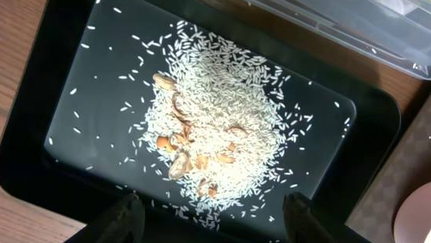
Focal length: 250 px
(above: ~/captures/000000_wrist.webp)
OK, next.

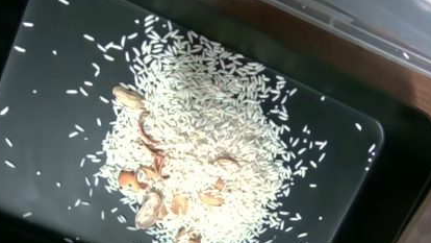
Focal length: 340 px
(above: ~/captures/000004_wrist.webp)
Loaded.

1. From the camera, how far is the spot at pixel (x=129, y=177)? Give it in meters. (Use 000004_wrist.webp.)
0.218
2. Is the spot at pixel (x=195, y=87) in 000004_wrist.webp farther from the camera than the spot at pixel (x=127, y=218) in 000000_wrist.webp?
Yes.
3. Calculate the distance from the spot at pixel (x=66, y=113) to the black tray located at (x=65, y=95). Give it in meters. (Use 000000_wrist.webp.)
0.015
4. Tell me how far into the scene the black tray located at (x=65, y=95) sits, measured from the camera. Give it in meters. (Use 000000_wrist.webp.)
0.211
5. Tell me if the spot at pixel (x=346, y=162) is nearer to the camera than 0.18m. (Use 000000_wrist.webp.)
No.
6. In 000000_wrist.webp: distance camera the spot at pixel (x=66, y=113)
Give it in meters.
0.214
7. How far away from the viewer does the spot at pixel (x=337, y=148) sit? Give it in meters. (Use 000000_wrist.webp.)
0.237
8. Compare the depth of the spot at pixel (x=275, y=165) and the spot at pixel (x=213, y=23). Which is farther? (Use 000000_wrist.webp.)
spot at pixel (x=275, y=165)
